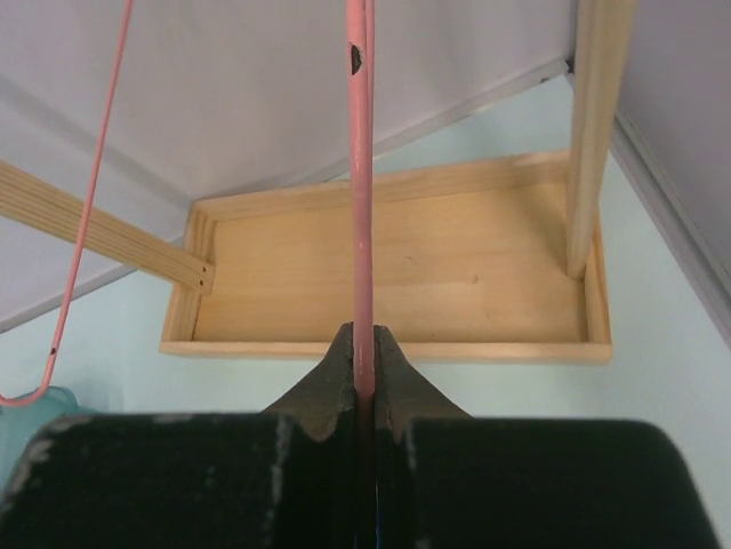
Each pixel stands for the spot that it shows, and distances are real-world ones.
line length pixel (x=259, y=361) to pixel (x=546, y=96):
53 centimeters
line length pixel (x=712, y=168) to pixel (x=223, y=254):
63 centimeters
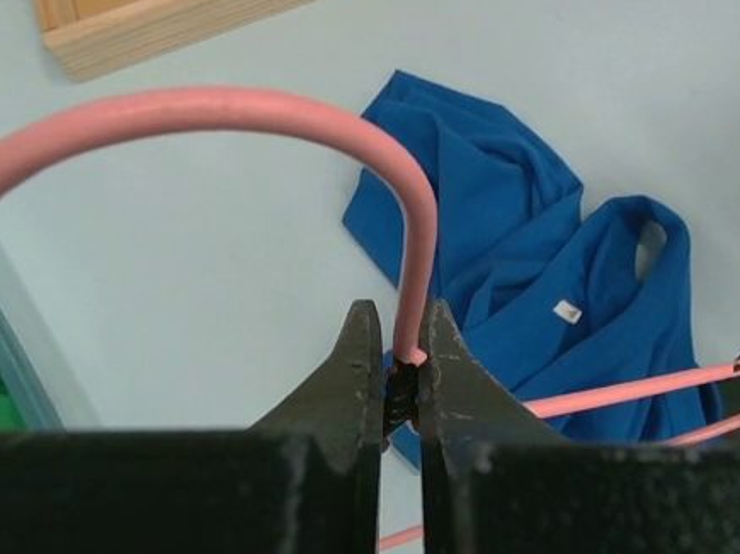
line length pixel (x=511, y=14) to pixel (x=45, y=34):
38 centimeters
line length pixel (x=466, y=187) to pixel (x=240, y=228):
18 centimeters
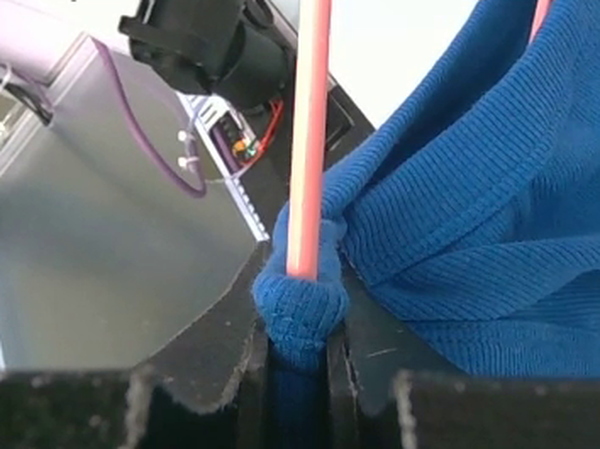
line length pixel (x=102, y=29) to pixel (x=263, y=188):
18 centimeters
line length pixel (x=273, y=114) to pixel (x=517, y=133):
40 centimeters
